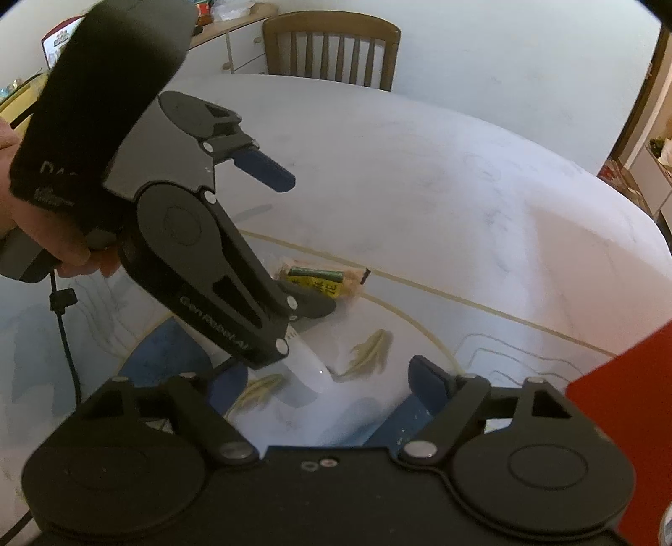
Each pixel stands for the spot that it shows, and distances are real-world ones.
dist the spot at (563,408) to the spot at (423,177): 0.237 m.
the spot at (433,27) to the spot at (170,396) dist: 1.044 m.
depth reading for the spot at (92,318): 0.184 m.
foreground pick, the spot at (433,27) vs the spot at (170,396): The spot at (170,396).
camera range to the spot at (423,177): 0.259 m.
the spot at (358,261) range from camera: 0.211 m.
the spot at (435,307) observed depth: 0.194 m.
the spot at (563,408) z distance from camera: 0.064 m.
